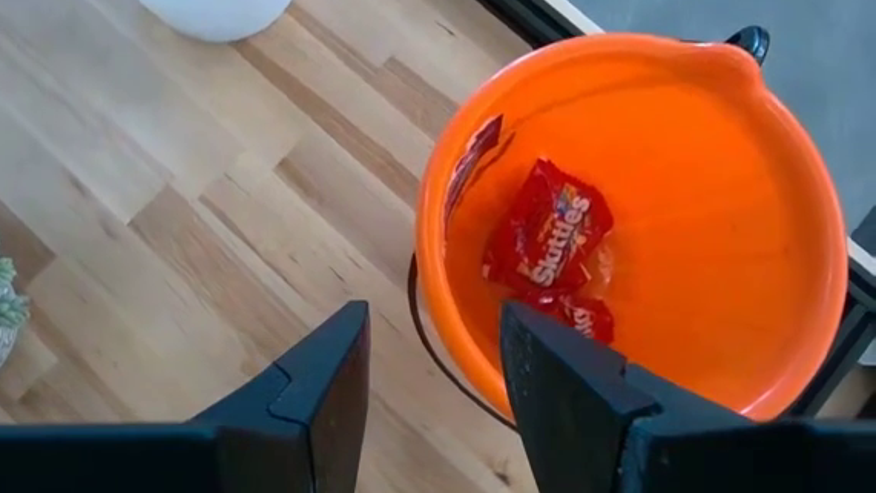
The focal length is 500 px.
### Identify whether the orange plastic bucket at <649, 111> is left or right of the gripper in the image.
Right.

### how about the orange plastic bucket at <649, 111>, up or down from the gripper axis in the gripper cam?
Up.

